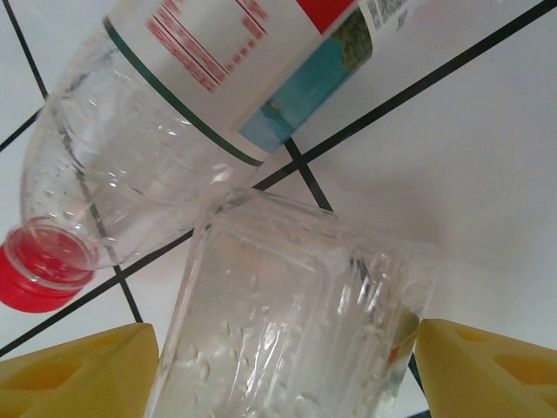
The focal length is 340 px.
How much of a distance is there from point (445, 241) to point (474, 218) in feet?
0.040

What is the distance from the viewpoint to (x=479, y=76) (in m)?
0.114

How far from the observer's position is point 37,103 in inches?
7.14

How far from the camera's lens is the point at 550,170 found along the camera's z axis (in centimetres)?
10.7

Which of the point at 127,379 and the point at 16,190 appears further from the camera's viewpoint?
the point at 16,190

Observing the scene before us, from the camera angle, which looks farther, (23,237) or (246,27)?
(23,237)

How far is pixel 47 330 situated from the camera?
0.574ft

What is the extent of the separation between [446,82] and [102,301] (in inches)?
6.83

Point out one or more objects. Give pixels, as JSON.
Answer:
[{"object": "clear bottle", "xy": [287, 305]}]

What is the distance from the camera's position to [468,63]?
116mm

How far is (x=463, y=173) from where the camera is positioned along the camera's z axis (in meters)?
0.115

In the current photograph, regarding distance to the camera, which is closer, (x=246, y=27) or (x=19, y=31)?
(x=246, y=27)

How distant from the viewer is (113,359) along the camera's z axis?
0.072m

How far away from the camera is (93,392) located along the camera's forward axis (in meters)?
0.064

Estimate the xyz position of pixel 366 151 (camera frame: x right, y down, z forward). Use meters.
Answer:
(0.032, -0.022, 0.126)

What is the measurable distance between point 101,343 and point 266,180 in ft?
0.270

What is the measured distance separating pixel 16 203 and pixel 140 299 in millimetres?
95

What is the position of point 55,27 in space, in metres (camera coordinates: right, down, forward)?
(-0.117, -0.097, 0.179)
